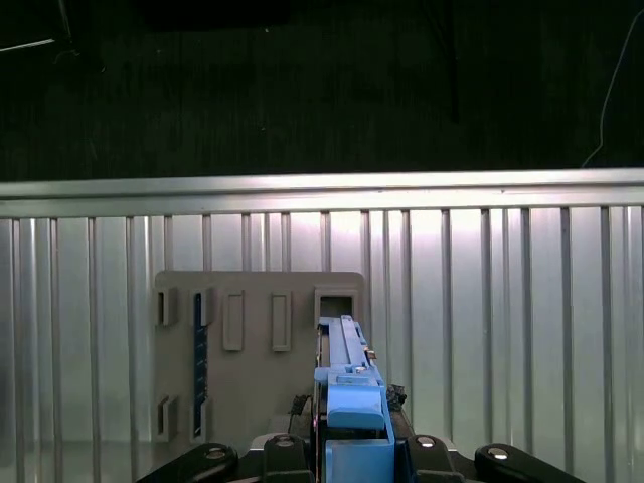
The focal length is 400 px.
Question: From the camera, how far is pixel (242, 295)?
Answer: Around 38.4 cm

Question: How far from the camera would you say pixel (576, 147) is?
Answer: Around 119.1 cm

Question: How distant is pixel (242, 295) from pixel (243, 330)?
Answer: Around 3.4 cm

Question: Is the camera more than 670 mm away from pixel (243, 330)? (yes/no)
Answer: No

